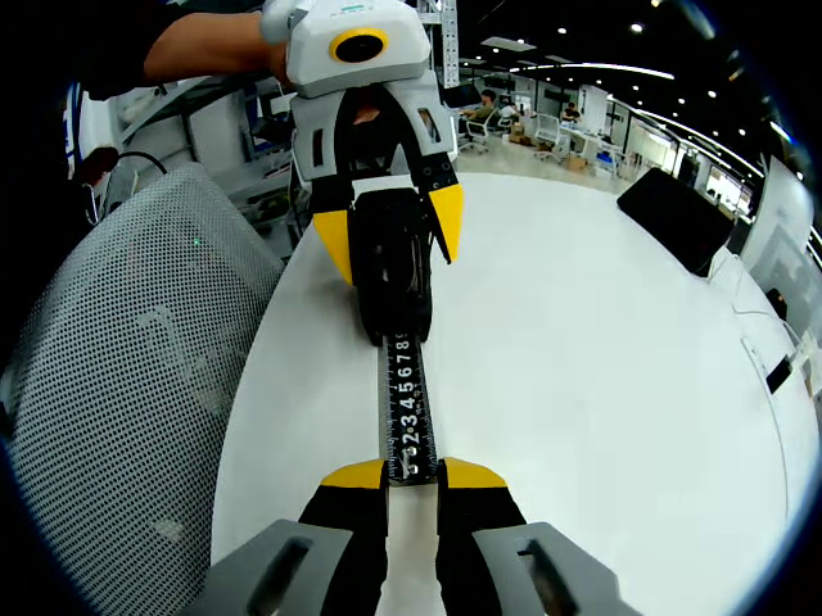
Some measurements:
Prompt: Give your best guess for how wide the tape measure is.
[a] 1 in
[b] 2 in
Response: a

Prompt: Camera distance of the tape measure?
[a] 5 in
[b] 16 in
[c] 9 in
[d] 28 in
Response: a

